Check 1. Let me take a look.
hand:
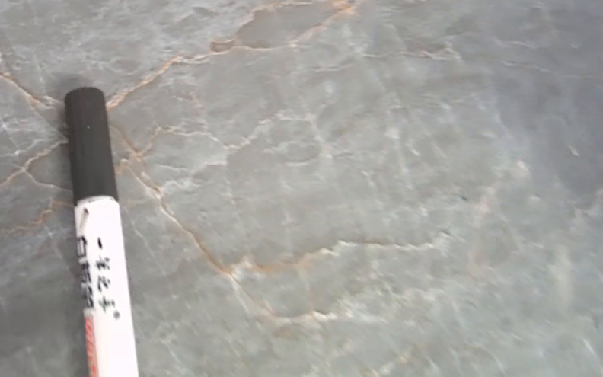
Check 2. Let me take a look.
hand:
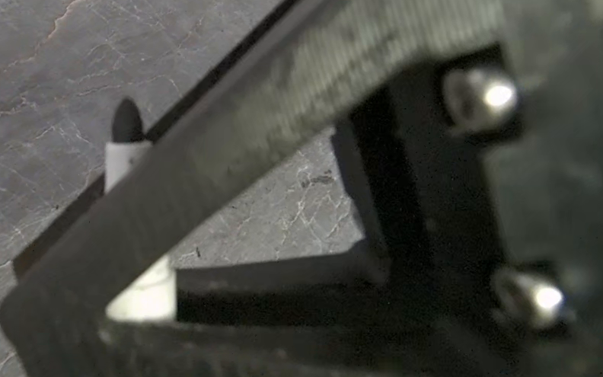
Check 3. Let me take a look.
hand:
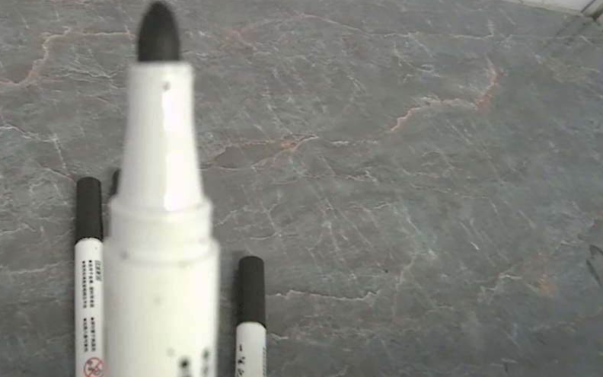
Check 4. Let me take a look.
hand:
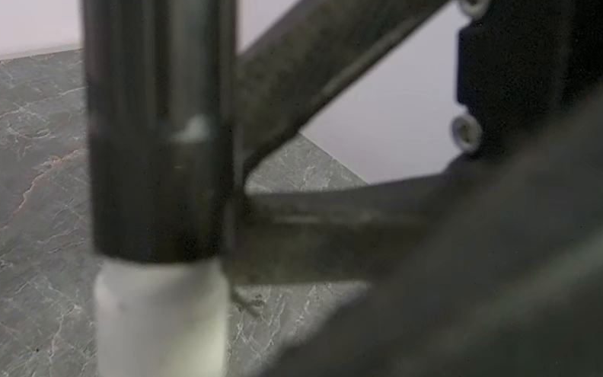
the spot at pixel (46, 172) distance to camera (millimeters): 389
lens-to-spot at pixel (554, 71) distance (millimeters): 83
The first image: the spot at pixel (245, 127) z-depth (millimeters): 194
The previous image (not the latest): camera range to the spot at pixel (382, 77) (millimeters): 439
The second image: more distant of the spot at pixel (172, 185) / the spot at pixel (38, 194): spot at pixel (38, 194)
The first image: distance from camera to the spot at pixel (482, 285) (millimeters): 238
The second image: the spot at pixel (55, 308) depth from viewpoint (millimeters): 63
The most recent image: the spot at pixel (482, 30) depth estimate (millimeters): 89
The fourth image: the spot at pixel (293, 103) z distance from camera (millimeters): 61
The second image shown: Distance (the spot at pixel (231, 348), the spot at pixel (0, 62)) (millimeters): 273
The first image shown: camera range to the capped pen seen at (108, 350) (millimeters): 135
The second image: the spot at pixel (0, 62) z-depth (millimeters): 267
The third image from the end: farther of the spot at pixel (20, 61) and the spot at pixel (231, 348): spot at pixel (20, 61)
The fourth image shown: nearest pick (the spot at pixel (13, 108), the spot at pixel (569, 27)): spot at pixel (569, 27)
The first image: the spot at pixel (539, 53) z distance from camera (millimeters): 301
